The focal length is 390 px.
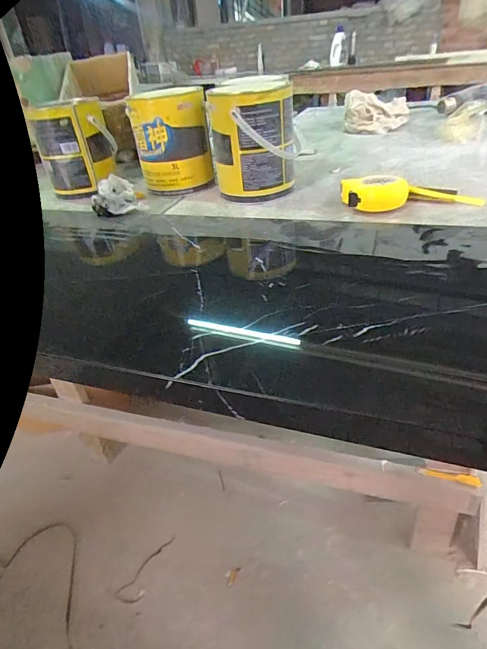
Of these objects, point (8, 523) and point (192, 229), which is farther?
point (8, 523)

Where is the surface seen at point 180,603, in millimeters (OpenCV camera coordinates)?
(-154, 677, 955)

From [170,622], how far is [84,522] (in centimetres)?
38.4

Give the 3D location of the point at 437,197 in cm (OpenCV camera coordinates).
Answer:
(29.9, -19.6, 60.8)

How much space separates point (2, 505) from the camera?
46.56 inches

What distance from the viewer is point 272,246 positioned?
1.732 ft

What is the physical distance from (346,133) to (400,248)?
71.1 centimetres

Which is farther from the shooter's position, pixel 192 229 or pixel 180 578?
pixel 180 578

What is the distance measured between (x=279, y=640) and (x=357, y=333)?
0.883 meters

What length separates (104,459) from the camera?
4.236ft

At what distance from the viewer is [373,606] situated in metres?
0.919

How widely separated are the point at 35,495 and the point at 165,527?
435 mm

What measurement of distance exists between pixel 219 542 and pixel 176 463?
0.266 m

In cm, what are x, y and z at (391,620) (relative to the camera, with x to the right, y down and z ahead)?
(33.5, 67.2, 89.5)

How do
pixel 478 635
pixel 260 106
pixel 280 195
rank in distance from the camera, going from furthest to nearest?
pixel 478 635 → pixel 280 195 → pixel 260 106

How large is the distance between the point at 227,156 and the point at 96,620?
1.083 meters

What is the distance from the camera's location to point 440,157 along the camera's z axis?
0.810 m

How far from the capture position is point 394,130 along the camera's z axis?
1.037 metres

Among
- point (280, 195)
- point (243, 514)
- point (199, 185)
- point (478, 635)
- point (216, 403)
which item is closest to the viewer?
point (216, 403)

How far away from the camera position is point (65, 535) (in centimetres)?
111.3

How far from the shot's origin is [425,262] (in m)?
0.460

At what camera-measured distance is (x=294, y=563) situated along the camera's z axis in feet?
3.311

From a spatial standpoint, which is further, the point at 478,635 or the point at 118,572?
the point at 118,572
